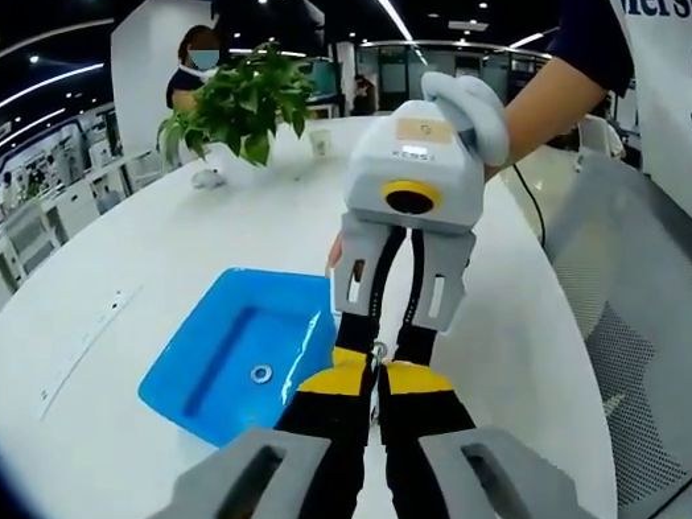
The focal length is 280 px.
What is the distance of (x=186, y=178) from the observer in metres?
0.827

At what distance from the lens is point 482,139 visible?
0.112 meters

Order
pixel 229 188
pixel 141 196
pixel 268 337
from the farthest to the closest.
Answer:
pixel 141 196, pixel 229 188, pixel 268 337

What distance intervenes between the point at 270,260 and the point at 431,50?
6511 millimetres

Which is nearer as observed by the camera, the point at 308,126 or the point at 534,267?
the point at 534,267

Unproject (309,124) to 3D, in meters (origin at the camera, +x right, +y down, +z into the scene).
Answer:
(-0.222, -0.770, 1.469)

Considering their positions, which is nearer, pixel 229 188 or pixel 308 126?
pixel 229 188

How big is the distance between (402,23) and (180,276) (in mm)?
6015

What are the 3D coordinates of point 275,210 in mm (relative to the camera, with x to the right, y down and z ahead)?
(-136, -91, 515)

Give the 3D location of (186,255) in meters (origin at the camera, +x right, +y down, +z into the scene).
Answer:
(-0.264, -0.002, 0.409)

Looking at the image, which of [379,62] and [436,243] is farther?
[379,62]

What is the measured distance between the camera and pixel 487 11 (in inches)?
116.41

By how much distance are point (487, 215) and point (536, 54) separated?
22.052 feet

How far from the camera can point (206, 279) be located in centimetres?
35.4

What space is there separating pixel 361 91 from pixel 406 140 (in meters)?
6.441

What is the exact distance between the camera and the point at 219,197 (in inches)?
24.23

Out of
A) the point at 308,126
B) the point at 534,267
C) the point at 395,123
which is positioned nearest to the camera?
the point at 395,123

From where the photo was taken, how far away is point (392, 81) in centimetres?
524.4

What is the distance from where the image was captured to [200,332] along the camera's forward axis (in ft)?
0.747

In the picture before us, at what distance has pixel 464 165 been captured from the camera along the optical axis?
4.08 inches

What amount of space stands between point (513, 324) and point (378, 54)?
6.631 m

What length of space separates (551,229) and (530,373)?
0.249 meters

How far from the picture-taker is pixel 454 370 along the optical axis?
21.2 centimetres
